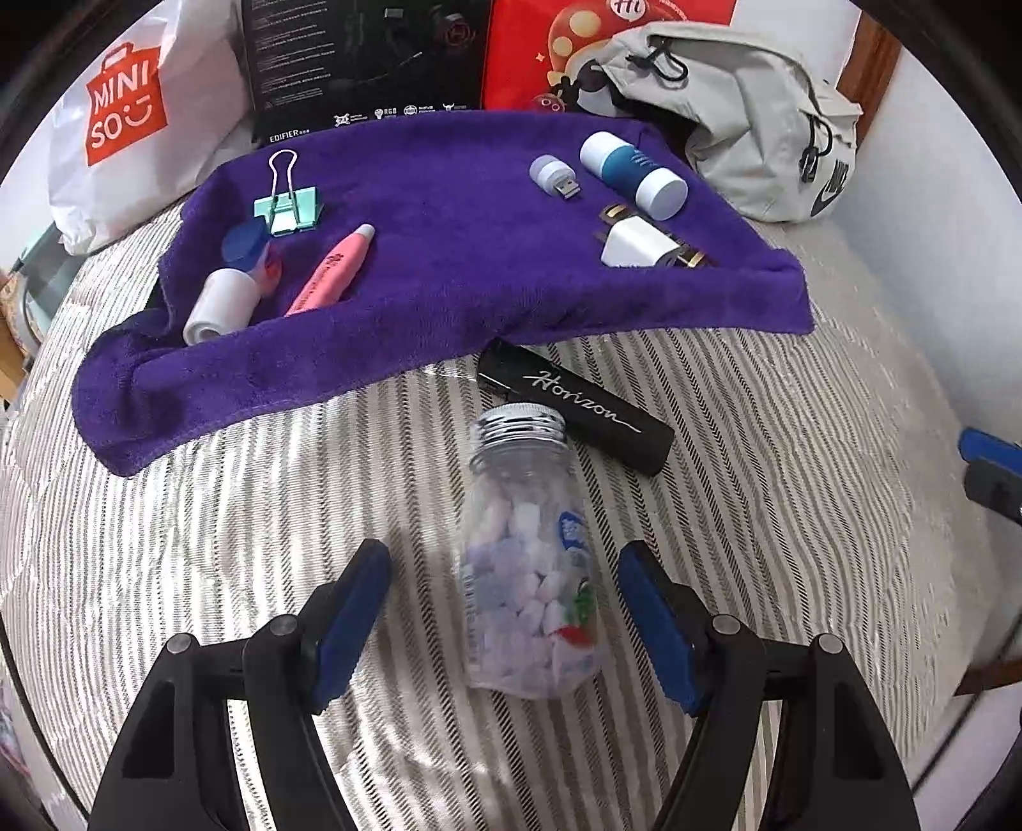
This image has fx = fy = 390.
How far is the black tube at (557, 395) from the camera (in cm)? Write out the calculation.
Physical size ≈ 7.9 cm
Opposite edges: (481, 354), (668, 456)
Apparent size = √((668 − 481)² + (456 − 354)²) = 213 px
Depth = focal length × physical size ÷ apparent size = 390 × 7.9 ÷ 213 = 14.5 cm
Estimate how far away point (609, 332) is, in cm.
16.7
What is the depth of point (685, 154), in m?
0.267
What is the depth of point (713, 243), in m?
0.201
